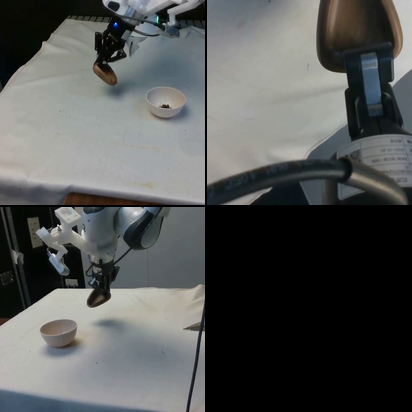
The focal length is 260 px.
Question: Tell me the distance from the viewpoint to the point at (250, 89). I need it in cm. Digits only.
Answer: 37.3

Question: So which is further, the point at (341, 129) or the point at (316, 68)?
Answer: point at (341, 129)

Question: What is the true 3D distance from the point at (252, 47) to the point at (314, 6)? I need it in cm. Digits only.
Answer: 8.9

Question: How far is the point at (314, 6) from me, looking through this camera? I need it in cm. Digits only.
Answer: 31.3

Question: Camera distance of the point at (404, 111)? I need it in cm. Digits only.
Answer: 70.4

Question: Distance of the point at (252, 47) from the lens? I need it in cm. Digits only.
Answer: 31.7

